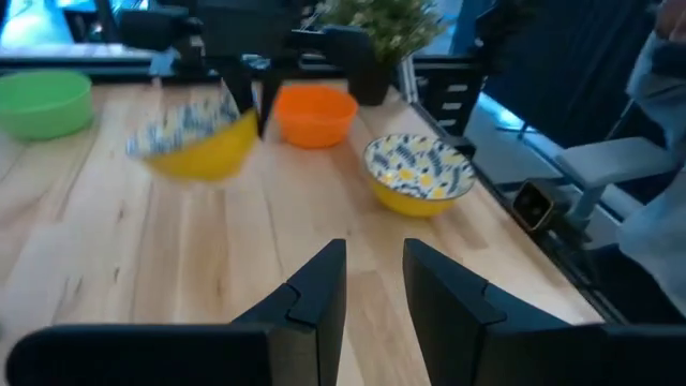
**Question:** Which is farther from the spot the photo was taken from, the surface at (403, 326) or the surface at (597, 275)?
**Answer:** the surface at (597, 275)

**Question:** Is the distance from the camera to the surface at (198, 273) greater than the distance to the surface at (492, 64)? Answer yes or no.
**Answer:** no

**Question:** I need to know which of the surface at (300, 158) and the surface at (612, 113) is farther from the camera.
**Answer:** the surface at (612, 113)

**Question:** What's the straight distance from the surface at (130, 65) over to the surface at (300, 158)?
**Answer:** around 37.6 cm

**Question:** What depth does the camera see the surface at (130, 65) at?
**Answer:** around 58.6 cm

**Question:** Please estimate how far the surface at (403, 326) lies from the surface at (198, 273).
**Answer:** around 18.3 cm

